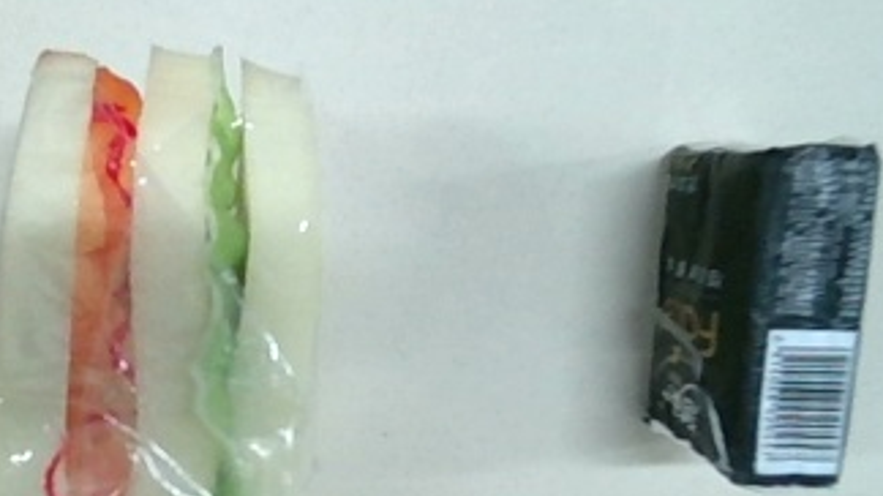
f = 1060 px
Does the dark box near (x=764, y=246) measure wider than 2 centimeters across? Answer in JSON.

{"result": true}

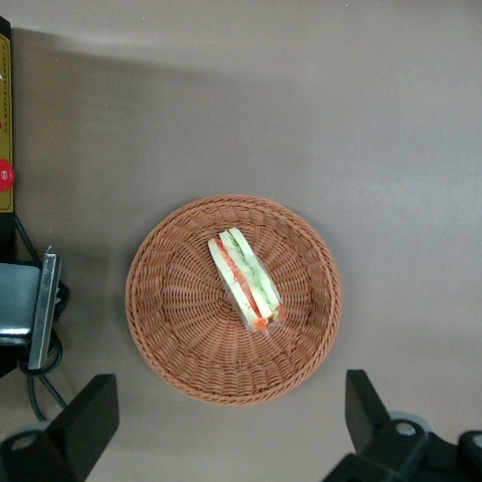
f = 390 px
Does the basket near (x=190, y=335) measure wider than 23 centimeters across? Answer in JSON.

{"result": true}

